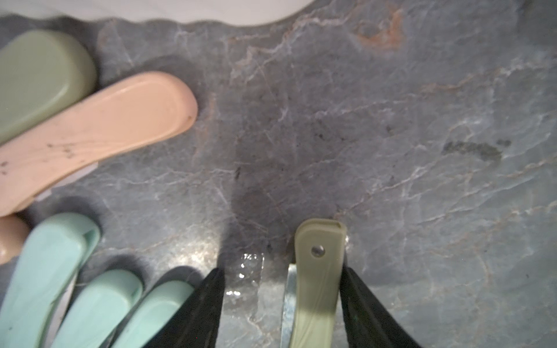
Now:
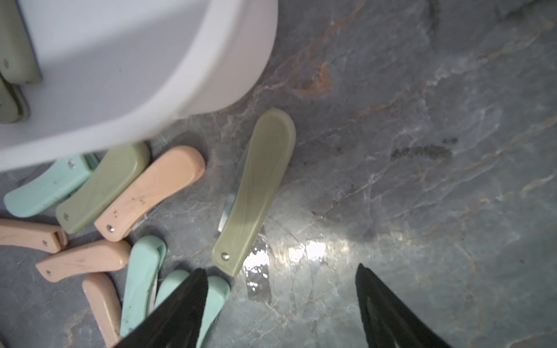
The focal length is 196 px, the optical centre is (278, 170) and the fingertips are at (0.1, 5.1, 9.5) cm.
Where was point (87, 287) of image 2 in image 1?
out of view
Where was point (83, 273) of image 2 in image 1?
out of view
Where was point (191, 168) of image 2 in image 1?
[176, 113]
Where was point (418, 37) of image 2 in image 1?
[507, 13]
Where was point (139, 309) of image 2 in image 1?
[29, 331]
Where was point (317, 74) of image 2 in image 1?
[387, 23]
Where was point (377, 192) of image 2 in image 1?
[417, 189]
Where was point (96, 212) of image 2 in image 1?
out of view
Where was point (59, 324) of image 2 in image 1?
out of view
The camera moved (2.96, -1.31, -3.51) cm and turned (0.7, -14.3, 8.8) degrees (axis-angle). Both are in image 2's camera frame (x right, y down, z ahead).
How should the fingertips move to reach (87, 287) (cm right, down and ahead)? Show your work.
Same point in image 1: out of view, so can't triangulate
Estimated depth ~ 15.6 cm
Right of the camera ~ -15.4 cm
Down from the camera ~ 8.8 cm
Offset = (right, down, depth) - fingertips = (-15.4, 8.8, 15.6) - (0.1, 5.1, 9.5) = (-15.5, 3.7, 6.1) cm
Between the fingers? no
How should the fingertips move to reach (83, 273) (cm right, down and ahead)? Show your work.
Same point in image 1: out of view, so can't triangulate
Estimated depth ~ 15.3 cm
Right of the camera ~ -15.4 cm
Down from the camera ~ 7.5 cm
Offset = (right, down, depth) - fingertips = (-15.4, 7.5, 15.3) - (0.1, 5.1, 9.5) = (-15.5, 2.4, 5.8) cm
Between the fingers? no
